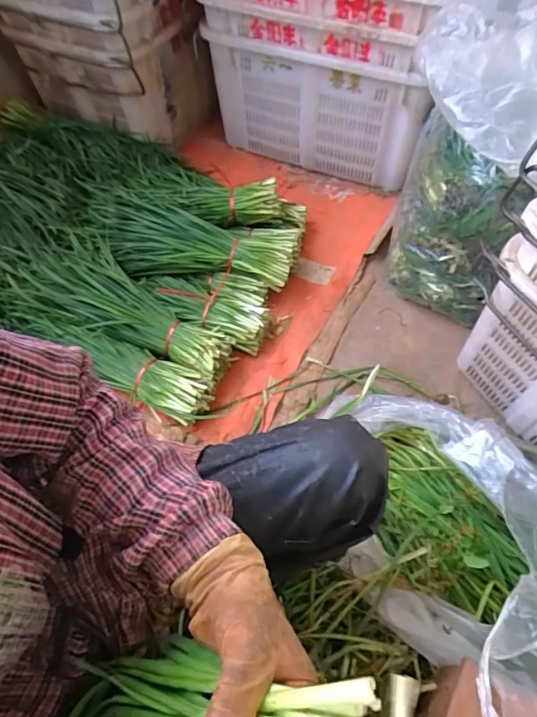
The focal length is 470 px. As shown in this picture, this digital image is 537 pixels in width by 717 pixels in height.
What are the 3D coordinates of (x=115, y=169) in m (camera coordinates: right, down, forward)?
(-0.404, -0.499, 1.239)

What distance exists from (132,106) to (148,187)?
0.697ft

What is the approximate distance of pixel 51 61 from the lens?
121.0 centimetres

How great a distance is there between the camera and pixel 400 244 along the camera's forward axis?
1.071 meters

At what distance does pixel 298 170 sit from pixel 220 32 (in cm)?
40.4

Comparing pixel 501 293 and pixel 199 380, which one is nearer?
pixel 501 293

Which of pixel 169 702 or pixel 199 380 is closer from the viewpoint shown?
pixel 169 702

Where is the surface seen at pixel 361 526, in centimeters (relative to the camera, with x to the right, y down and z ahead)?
(9.8, 17.8, 49.7)

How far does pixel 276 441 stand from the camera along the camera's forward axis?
1.692 feet

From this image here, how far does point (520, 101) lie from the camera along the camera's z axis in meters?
0.764

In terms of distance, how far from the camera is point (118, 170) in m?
1.237

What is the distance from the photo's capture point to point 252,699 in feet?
0.850

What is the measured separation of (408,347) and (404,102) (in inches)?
23.13

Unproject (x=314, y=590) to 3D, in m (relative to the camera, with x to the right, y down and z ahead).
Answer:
(0.071, 0.358, 0.727)

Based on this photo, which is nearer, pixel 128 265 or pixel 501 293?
pixel 501 293

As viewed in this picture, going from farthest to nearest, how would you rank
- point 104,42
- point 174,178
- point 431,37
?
1. point 174,178
2. point 104,42
3. point 431,37

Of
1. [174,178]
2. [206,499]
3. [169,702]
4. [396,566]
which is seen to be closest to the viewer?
[169,702]

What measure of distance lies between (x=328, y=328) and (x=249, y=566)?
80.5 cm

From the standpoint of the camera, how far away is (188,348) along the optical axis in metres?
0.987

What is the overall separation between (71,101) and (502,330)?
1.259m

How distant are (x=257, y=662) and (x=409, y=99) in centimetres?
122.5

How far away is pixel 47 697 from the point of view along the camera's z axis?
400 millimetres

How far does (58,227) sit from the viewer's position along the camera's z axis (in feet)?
3.681
